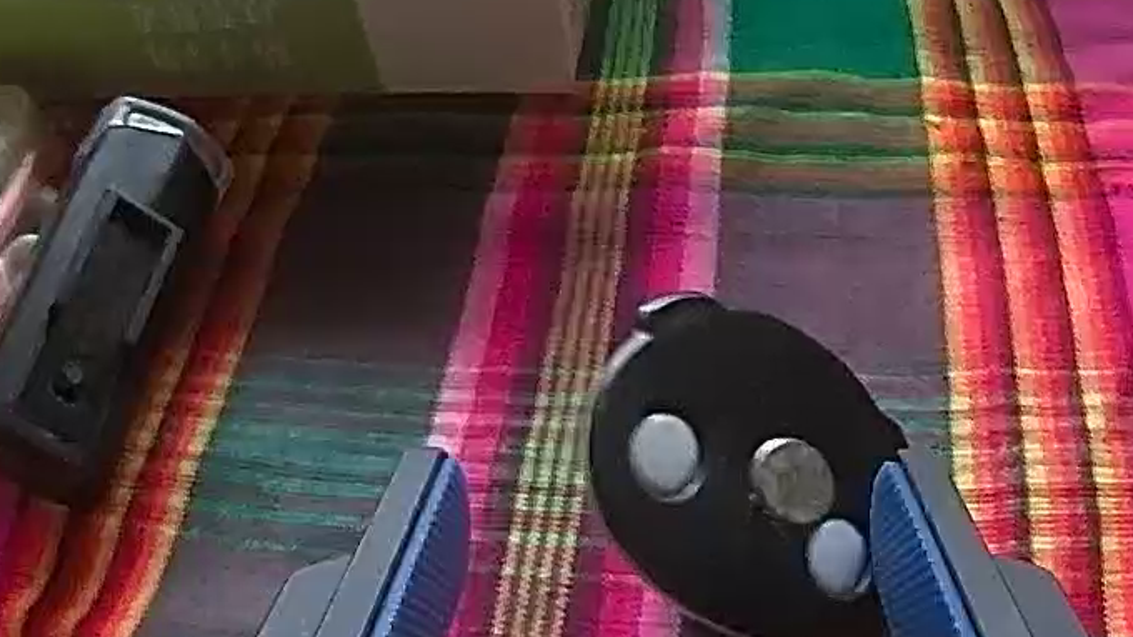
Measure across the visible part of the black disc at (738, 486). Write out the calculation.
Physical size ≈ 3.9 cm
Opposite edges: (715, 630), (766, 314)
Size in the image = √((766 - 715)² + (630 - 314)²) = 320 px
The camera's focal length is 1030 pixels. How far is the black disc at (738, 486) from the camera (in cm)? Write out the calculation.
Depth = focal length × physical size / size in the image = 1030 × 3.9 / 320 = 12.6 cm
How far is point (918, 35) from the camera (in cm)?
19.8
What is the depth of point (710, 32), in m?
0.202
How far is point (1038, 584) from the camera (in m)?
0.090
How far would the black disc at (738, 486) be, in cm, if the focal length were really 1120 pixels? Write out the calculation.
Depth = focal length × physical size / size in the image = 1120 × 3.9 / 320 = 13.7 cm
